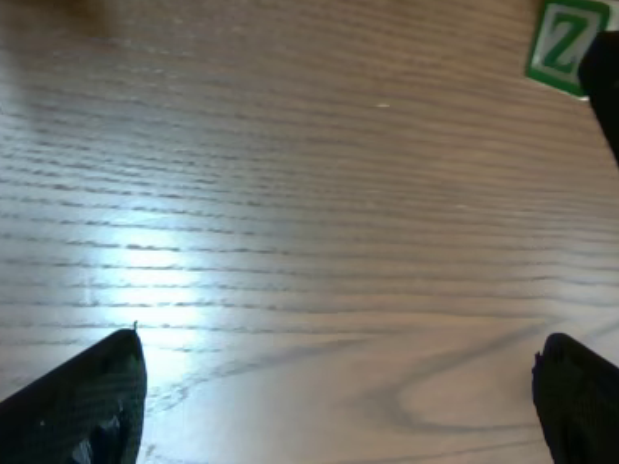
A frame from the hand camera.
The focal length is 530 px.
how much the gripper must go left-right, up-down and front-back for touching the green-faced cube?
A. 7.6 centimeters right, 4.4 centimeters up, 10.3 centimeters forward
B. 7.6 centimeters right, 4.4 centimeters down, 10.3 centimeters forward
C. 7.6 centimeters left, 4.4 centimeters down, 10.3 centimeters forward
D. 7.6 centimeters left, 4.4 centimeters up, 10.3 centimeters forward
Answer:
A. 7.6 centimeters right, 4.4 centimeters up, 10.3 centimeters forward
